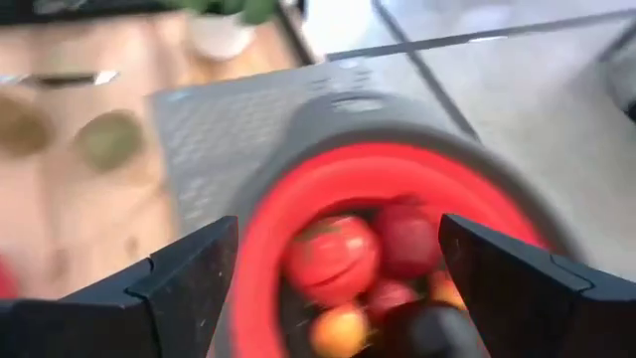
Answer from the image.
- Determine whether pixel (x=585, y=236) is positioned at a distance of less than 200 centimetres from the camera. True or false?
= true
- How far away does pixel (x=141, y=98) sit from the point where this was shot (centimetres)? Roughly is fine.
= 43
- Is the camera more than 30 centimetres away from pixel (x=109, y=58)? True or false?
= true
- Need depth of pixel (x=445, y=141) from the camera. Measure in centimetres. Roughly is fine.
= 20
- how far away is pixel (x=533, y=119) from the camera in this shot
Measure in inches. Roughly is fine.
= 68
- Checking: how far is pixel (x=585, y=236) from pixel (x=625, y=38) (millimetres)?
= 1512
